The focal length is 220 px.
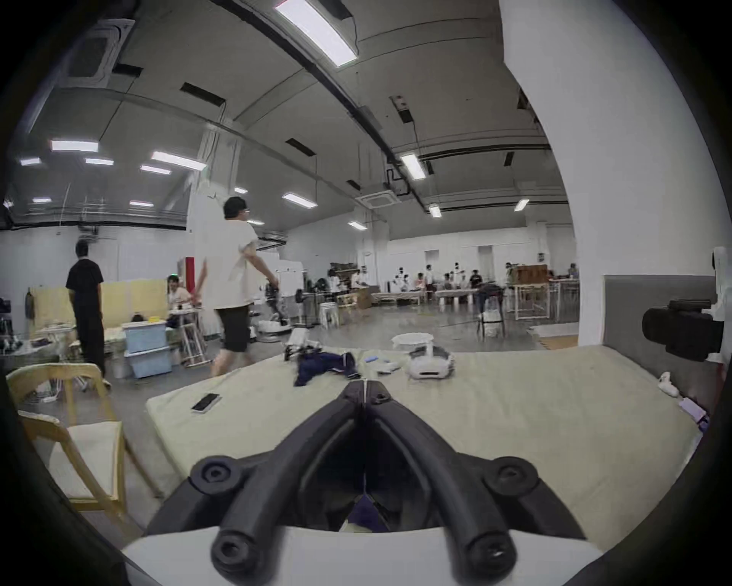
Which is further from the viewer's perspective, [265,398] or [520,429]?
[265,398]

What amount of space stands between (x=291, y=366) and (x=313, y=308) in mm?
4300

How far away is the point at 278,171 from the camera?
5699 millimetres

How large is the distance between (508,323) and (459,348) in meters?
1.620

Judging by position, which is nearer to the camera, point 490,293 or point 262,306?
point 490,293

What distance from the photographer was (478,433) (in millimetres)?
432

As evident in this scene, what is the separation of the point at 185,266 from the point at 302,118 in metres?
4.361

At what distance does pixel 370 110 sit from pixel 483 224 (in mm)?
5453

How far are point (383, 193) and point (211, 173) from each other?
13.977 ft

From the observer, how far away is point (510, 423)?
43.3 centimetres

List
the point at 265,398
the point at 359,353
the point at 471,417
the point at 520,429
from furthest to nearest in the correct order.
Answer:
the point at 359,353 → the point at 265,398 → the point at 471,417 → the point at 520,429

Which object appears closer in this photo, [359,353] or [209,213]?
[359,353]

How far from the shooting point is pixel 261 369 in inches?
40.14

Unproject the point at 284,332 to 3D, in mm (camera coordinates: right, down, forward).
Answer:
(-1622, 764, 4070)

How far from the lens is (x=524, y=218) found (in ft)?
20.636

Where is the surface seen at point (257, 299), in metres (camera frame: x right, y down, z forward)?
(-2.181, 0.114, 4.019)

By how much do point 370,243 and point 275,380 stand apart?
8070 millimetres

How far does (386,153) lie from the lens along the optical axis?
3899 millimetres

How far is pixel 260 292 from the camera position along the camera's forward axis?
13.261ft

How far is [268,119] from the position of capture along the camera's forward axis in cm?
380.5

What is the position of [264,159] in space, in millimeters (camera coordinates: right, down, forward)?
(-2931, -3852, 4996)

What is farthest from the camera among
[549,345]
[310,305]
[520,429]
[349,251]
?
[349,251]

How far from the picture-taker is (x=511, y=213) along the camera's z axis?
21.251 feet
